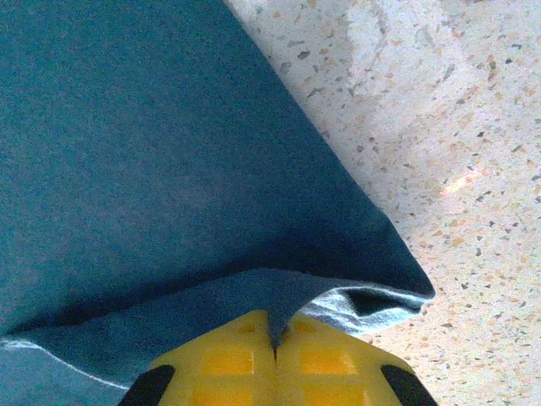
Operator: What depth does the camera see the point at (374, 71) at in centimetres?
Robot: 10.2
Operator: For this image, determine the depth of the point at (251, 205). Give it in centimetres.
Robot: 12.5
Operator: depth from camera for the point at (286, 241)
Give it in centimetres.
Robot: 12.9
Operator: What distance is the point at (150, 221) from the camera at in centimetres?
Robot: 13.3
